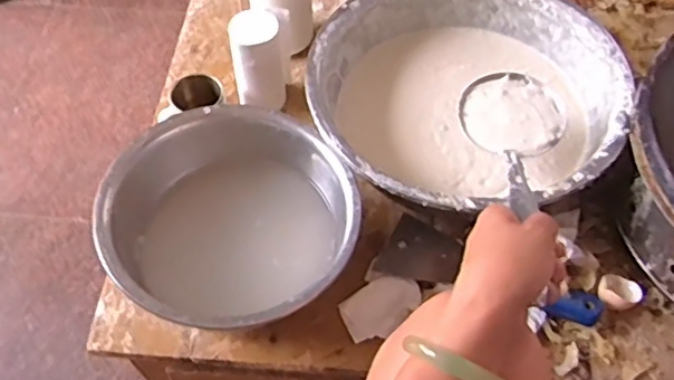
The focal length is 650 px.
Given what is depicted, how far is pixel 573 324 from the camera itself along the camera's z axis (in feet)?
2.22

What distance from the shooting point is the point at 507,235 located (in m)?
0.42

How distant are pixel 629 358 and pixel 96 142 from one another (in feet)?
3.81

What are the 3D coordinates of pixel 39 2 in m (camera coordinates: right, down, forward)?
(-0.766, -0.481, 1.686)

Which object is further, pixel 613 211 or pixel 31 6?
pixel 31 6

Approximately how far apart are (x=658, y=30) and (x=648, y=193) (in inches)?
14.12

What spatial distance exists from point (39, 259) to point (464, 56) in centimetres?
92.3

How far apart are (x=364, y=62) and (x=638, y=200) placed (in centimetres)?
36.7

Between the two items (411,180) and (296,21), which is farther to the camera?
(296,21)

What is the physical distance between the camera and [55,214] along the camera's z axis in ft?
4.38

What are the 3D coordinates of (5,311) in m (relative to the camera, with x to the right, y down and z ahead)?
(-0.627, 0.229, 1.236)

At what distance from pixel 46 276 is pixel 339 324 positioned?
81.2 cm

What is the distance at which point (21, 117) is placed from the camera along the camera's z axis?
1.49m

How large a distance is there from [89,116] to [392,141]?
3.097ft

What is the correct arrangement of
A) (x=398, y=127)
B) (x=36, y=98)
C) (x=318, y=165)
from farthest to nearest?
(x=36, y=98), (x=398, y=127), (x=318, y=165)

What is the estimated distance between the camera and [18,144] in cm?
144.5

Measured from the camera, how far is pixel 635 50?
2.875 feet

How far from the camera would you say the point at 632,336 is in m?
0.67

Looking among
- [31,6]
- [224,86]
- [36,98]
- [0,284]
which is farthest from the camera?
[31,6]

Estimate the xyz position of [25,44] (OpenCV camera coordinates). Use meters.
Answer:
(-0.766, -0.358, 1.609)

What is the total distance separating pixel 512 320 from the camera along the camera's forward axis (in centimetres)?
39.7

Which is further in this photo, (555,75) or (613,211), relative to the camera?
(555,75)

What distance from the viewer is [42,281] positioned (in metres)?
1.26
